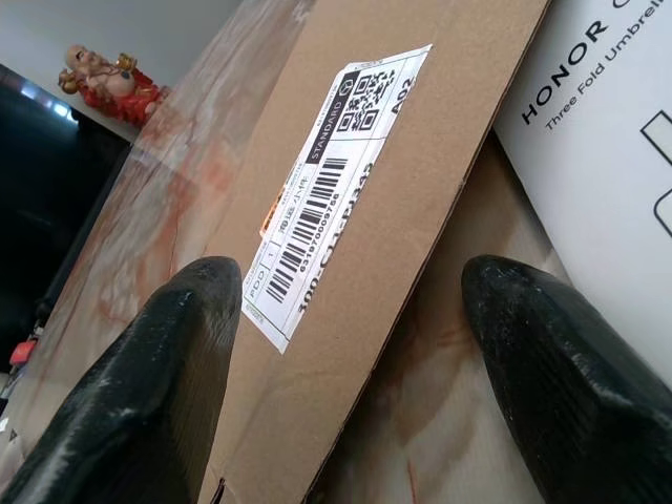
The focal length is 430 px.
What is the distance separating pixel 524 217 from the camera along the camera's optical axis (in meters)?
0.11

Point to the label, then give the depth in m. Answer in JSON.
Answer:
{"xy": [324, 189], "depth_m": 0.152}

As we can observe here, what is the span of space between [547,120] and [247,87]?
30.4 cm

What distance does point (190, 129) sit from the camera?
1.497ft

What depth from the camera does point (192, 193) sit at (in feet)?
1.10

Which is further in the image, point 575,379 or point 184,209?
point 184,209

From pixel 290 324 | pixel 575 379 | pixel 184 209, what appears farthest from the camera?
pixel 184 209

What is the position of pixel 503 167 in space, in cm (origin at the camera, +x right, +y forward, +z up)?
(4.7, 11.9, 2.3)

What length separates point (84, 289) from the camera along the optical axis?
0.52m

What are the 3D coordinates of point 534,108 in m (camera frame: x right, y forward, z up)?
(0.049, 0.105, 0.035)

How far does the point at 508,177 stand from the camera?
11.5 cm

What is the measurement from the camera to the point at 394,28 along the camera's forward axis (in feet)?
0.51

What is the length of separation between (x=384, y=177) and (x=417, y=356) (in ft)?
0.17

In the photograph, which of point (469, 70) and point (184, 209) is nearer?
point (469, 70)

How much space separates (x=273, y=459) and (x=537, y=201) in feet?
0.30

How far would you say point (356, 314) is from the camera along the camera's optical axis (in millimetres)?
108

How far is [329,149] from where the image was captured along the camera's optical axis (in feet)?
0.53

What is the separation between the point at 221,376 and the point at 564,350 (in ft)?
0.20
